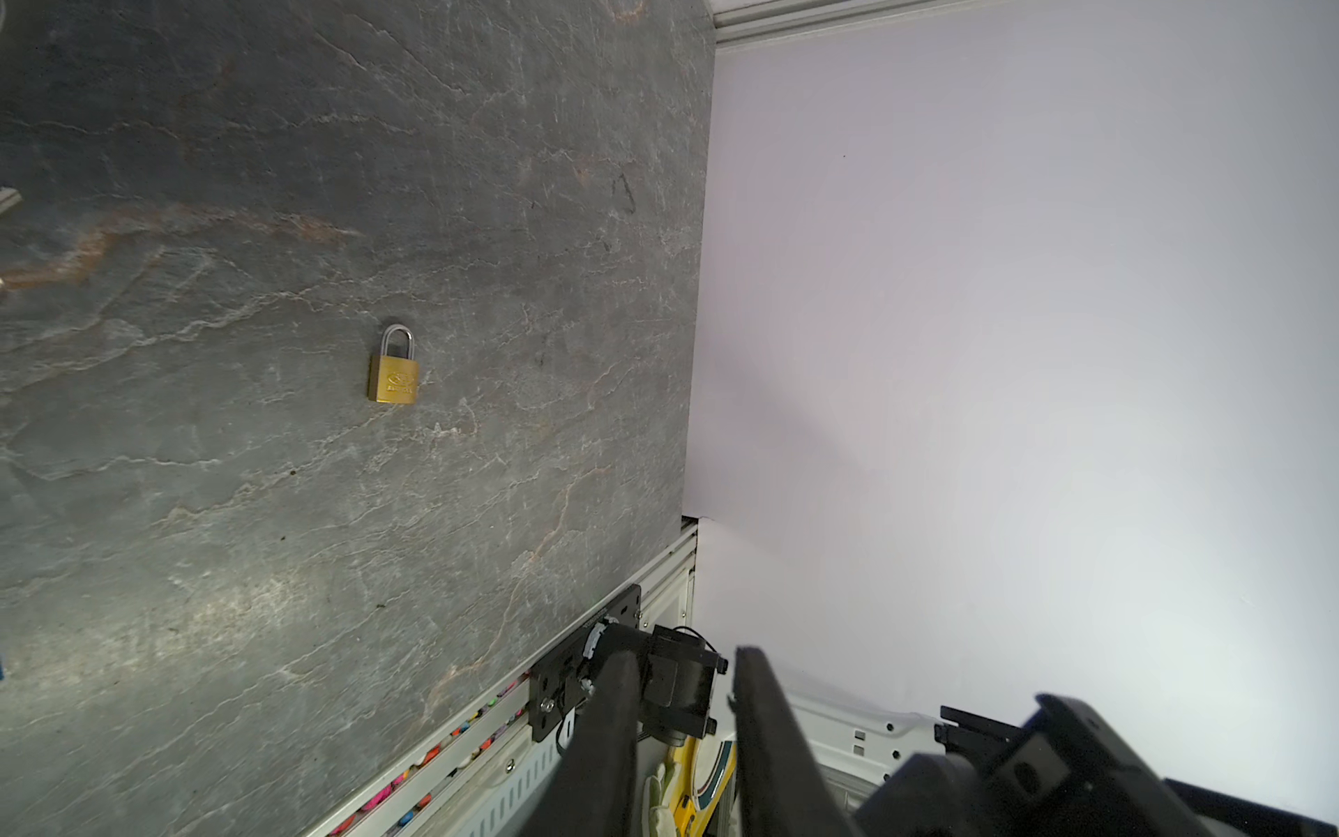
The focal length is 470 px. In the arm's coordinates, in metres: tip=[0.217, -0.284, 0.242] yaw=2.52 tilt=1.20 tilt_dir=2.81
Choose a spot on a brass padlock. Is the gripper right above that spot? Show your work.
Brass padlock: pixel (392, 388)
Going straight down, the gripper lands at: (107, 511)
Gap right in the picture ≈ 0.108 m
Gap up in the picture ≈ 0.029 m
Picture right, in the arm's axes = (cos(yaw), sin(yaw)) = (cos(2.52), sin(2.52)) = (-0.813, 0.582)
Picture up, in the arm's axes = (-sin(yaw), cos(yaw)) = (-0.582, -0.813)
Move = gap right · picture right + gap up · picture up = 0.108 · (-0.813, 0.582) + 0.029 · (-0.582, -0.813) = (-0.105, 0.039) m
Target = tip + move = (0.217, -0.284) + (-0.105, 0.039) = (0.112, -0.245) m
Distance to move = √((-0.105)² + 0.039²) = 0.112 m
Lined up (within 0.02 m)? 0.112 ≥ 0.02, so no
